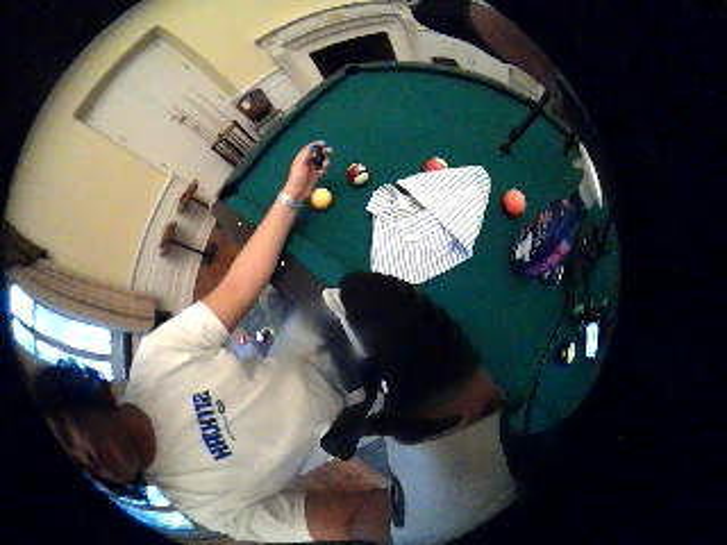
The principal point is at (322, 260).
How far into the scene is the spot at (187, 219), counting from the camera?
approx. 1.943 metres
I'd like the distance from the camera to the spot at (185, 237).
approx. 1.955 metres
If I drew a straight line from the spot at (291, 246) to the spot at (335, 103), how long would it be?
approx. 0.800 metres
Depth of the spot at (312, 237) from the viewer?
approx. 0.461 metres
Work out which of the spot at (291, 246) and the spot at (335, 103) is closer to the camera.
the spot at (291, 246)
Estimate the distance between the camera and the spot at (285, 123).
approx. 0.737 metres
